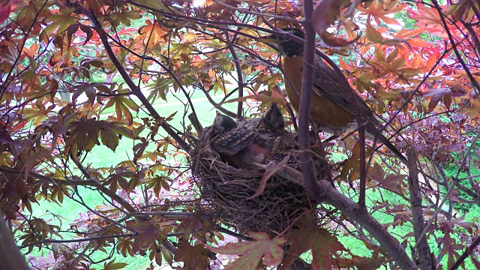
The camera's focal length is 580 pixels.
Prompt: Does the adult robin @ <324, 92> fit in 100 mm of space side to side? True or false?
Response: True.

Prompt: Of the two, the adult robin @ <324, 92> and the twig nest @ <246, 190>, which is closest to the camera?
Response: twig nest

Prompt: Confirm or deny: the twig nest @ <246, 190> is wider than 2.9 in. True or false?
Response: True.

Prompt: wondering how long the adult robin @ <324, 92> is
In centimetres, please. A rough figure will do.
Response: 25

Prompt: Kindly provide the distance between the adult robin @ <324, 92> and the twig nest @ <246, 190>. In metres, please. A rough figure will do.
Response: 0.20

